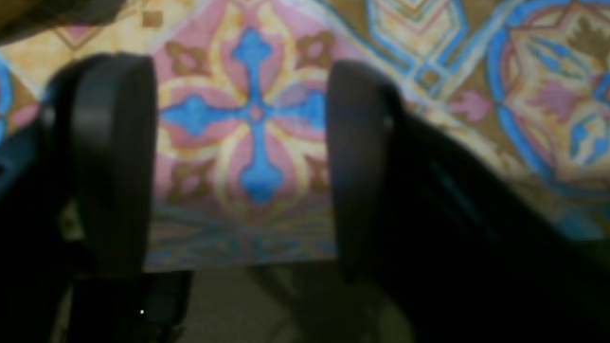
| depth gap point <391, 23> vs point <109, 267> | 10 cm |
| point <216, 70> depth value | 17 cm |
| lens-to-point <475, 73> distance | 19 cm |
